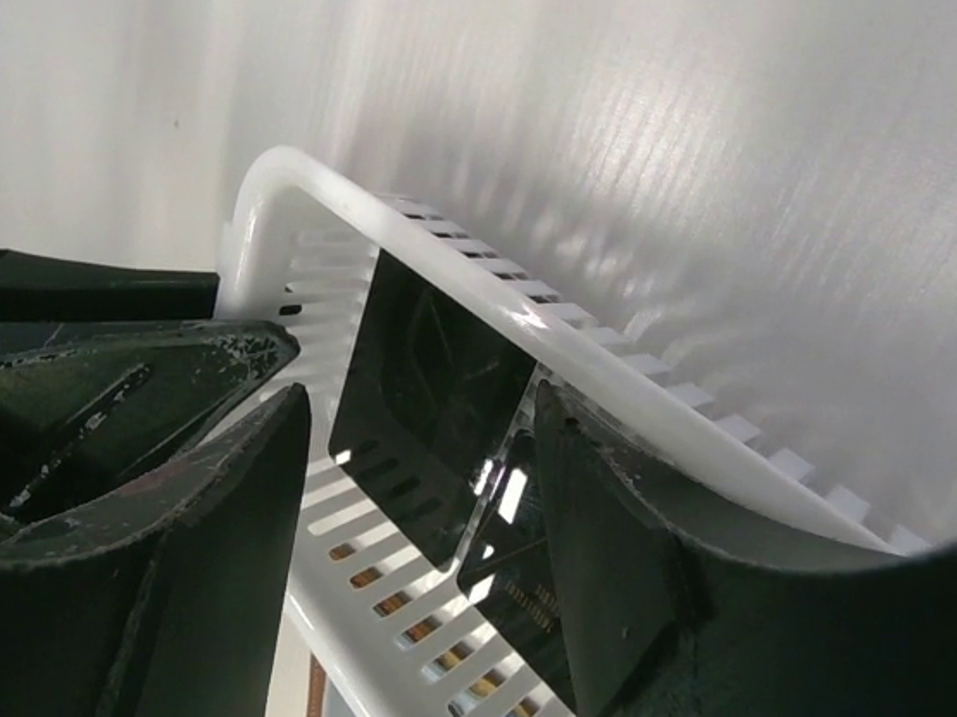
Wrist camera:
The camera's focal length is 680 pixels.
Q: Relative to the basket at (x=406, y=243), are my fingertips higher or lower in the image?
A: lower
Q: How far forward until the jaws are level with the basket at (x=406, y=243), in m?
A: 0.011 m
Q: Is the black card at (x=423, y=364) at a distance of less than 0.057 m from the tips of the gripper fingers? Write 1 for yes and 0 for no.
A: 1
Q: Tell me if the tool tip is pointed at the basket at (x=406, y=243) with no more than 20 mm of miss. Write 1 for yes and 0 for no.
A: 0
